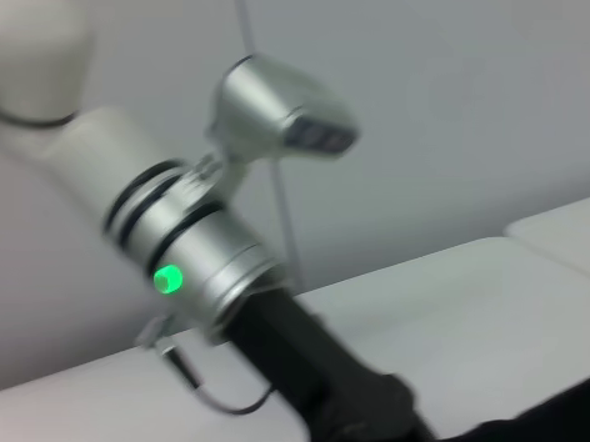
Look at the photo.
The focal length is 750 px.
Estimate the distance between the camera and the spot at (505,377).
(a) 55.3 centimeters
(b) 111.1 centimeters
(a)
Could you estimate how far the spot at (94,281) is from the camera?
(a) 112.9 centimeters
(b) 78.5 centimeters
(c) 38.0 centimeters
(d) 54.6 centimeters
(b)
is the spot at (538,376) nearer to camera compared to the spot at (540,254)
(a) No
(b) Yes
(b)
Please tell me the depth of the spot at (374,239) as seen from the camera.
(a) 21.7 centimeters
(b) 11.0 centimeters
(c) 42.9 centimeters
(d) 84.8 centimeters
(d)
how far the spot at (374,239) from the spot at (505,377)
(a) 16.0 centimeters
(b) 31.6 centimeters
(b)
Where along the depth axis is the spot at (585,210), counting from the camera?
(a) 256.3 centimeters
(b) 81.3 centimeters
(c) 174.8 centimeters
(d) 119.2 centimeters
(b)
